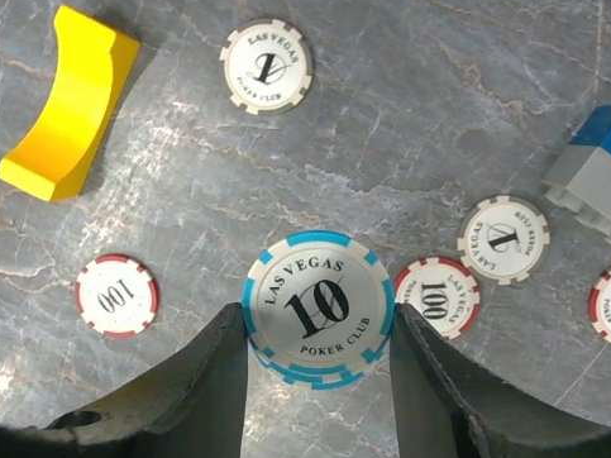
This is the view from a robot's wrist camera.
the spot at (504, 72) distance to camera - 228 mm
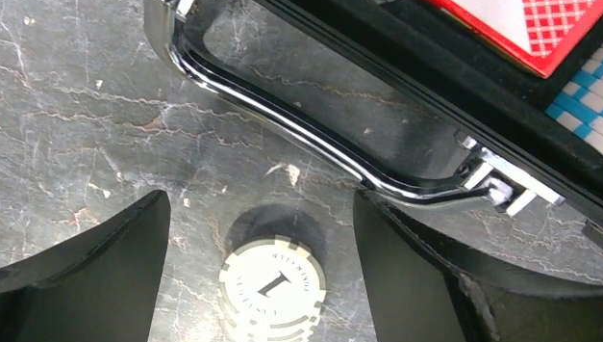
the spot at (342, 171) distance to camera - 151 mm
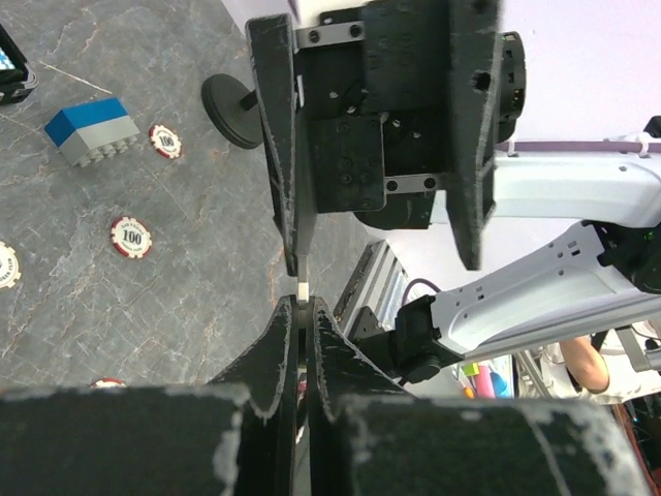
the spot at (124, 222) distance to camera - 398 mm
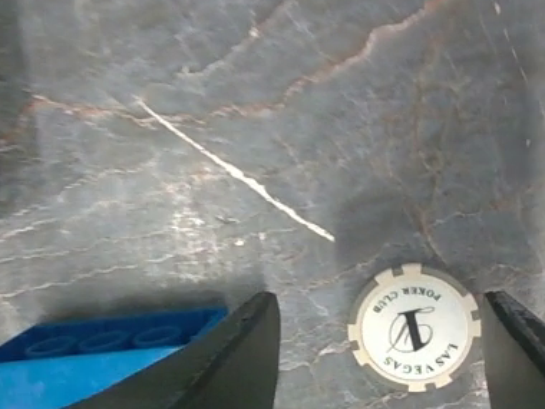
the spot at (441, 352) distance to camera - 179 mm
